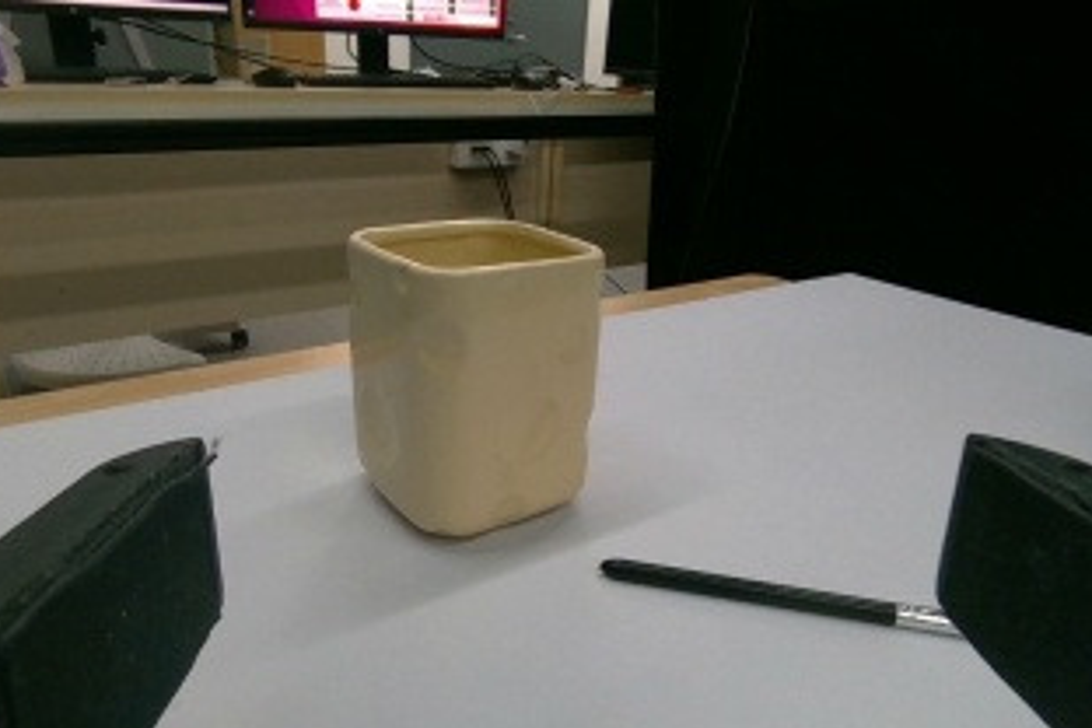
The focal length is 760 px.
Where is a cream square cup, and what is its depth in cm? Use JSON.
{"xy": [477, 372], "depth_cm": 26.5}
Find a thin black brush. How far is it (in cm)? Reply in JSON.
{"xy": [775, 589], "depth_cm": 26.9}
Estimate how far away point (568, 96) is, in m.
1.634
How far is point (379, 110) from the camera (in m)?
1.376
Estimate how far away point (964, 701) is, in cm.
22.7
